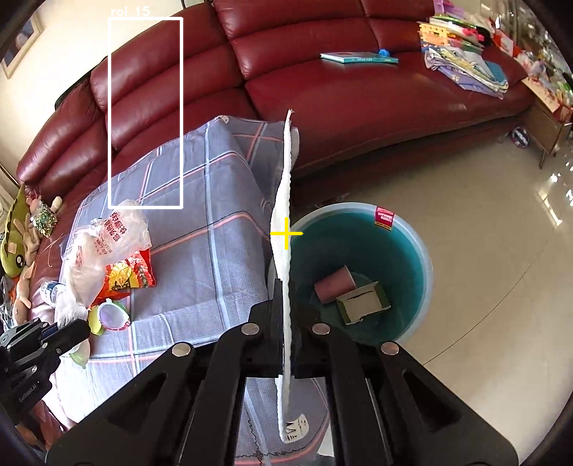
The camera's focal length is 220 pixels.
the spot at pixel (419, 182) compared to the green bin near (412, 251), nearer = The green bin near (412, 251)
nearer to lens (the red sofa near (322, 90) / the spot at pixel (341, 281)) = The spot at pixel (341, 281)
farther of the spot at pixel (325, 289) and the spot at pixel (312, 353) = The spot at pixel (325, 289)
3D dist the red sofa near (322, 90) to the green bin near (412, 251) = 54.7 centimeters
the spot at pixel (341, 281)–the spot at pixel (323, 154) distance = 30.9 centimeters
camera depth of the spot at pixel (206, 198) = 34.0 centimeters
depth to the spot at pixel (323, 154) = 52.1 centimeters
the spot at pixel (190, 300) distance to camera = 25.4 centimeters
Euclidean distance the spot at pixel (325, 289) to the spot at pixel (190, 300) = 29.8 centimeters
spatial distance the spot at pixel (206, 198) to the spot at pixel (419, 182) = 86.3 centimeters
